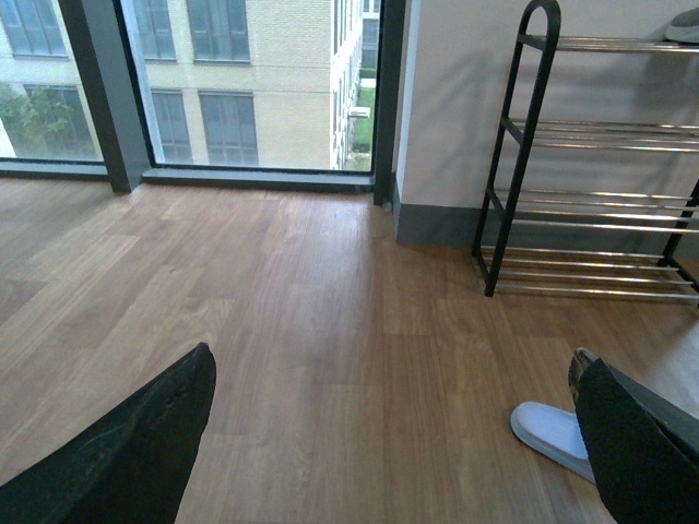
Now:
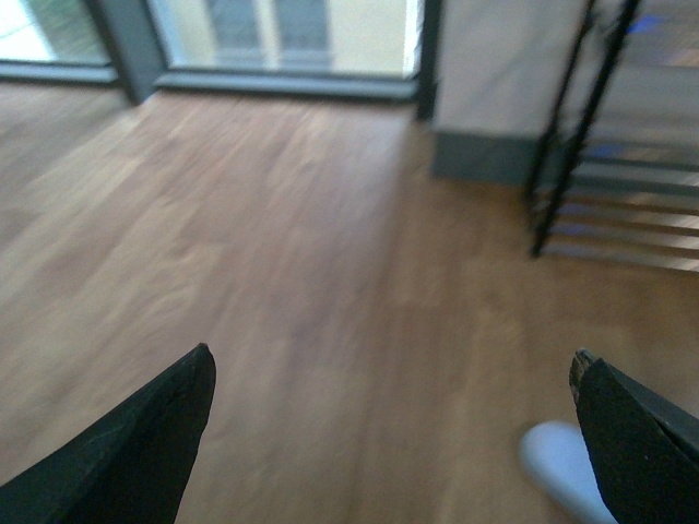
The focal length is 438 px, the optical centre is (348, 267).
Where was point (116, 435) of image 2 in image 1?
on the gripper
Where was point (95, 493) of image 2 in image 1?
on the gripper
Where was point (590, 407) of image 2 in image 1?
on the gripper
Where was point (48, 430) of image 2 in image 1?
out of view
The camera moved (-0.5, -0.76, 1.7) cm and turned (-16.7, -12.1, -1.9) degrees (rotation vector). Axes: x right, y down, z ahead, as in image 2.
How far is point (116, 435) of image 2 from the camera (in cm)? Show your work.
Same point in image 1: it moves with the camera, so can't triangulate
Depth by eye ~ 6.9 cm
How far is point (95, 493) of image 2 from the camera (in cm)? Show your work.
Same point in image 1: it moves with the camera, so can't triangulate
Depth by eye ~ 6.1 cm
